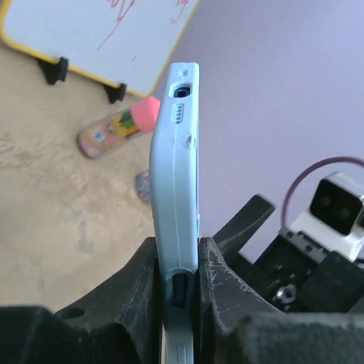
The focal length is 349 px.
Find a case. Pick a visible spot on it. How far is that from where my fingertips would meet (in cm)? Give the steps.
Where the fingertips would meet: at (182, 244), depth ≈ 14.8 cm
Case: at (175, 167), depth ≈ 8.8 cm
Forward = object depth - fingertip depth = 8.8 - 14.8 = -6.0 cm
Right of the fingertips ≈ 0.1 cm
Down from the fingertips ≈ -3.0 cm
Distance = √(forward² + right² + down²) = √((-6.0)² + 0.1² + (-3.0)²) = 6.7 cm
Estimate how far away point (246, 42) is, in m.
0.69
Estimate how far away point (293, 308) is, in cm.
27.6
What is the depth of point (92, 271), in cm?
41.4
